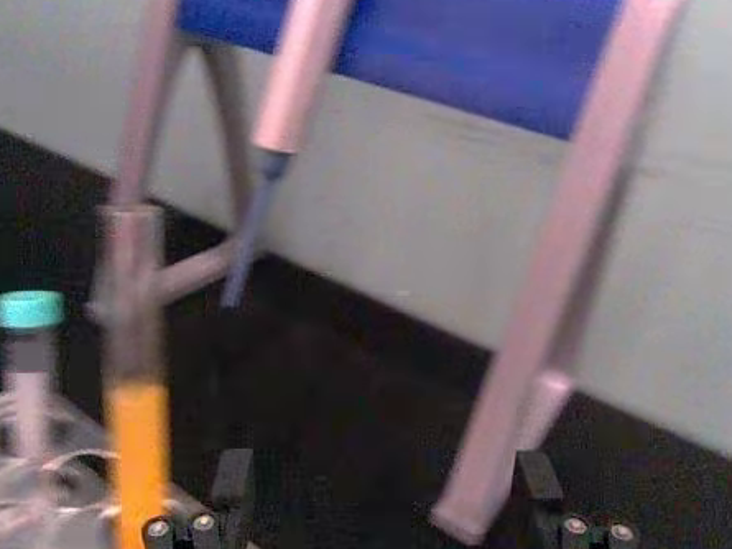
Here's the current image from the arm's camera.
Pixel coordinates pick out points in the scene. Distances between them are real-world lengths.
Any idea how far the spot at (x=546, y=286) is from the spot at (x=252, y=322)? -> About 25.3 cm.
camera to the spot at (x=546, y=286) distance pls -> Roughly 30.0 cm from the viewpoint.
Which is nearer to us in this shot, the spot at (x=157, y=456) or the spot at (x=724, y=160)? -> The closer one is the spot at (x=157, y=456).
